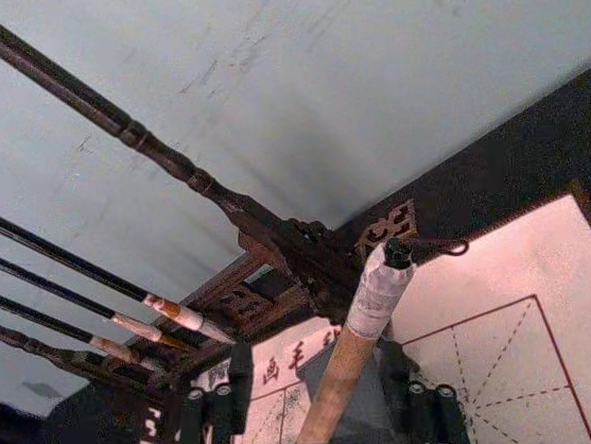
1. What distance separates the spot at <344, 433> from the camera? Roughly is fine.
Around 19 cm.
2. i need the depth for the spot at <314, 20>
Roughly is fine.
Around 27 cm.
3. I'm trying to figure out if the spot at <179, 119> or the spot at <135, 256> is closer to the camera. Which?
The spot at <179, 119>.
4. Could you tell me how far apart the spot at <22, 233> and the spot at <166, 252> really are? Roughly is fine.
Around 22 cm.
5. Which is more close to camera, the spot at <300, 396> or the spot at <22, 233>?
The spot at <22, 233>.
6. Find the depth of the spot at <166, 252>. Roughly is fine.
Around 46 cm.
